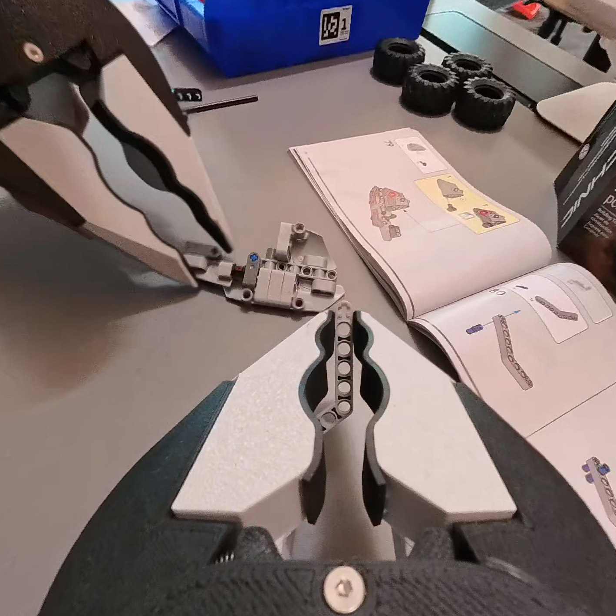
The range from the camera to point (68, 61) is 18 cm.
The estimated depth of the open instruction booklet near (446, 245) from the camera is 24 cm.
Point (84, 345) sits 21 cm from the camera.
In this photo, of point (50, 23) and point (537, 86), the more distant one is point (537, 86).
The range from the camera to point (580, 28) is 203 cm.
